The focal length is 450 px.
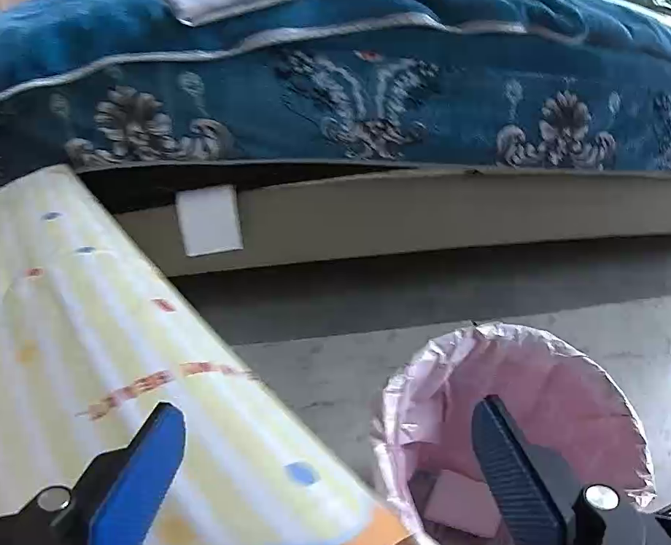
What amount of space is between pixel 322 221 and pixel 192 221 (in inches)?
7.48

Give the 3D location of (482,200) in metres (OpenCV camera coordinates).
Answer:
(0.234, -0.116, 0.685)

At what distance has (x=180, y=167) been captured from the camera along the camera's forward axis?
1.830 ft

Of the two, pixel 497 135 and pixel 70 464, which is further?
pixel 497 135

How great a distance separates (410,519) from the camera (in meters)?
0.301

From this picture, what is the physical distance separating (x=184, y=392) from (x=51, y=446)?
0.077 meters

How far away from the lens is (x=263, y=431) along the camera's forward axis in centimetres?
20.8

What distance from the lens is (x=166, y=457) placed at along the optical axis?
0.099 m

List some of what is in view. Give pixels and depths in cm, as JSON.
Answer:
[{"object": "pink-lined trash bin", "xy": [518, 343], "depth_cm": 42.4}, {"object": "striped table", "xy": [154, 358], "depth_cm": 22.9}, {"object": "bed", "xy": [365, 52], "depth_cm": 47.8}]

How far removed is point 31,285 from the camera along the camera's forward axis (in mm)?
267

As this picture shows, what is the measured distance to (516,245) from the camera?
3.153 ft

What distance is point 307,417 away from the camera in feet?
2.138

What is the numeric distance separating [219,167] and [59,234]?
28.4 cm

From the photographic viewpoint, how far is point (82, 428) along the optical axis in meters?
0.187

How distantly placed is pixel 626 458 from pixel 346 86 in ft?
1.641

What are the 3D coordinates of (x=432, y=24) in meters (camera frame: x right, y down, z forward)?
(0.113, -0.289, 0.458)

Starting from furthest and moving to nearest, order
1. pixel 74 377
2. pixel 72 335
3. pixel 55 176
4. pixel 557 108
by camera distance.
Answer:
pixel 557 108
pixel 55 176
pixel 72 335
pixel 74 377

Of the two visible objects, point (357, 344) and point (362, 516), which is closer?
point (362, 516)
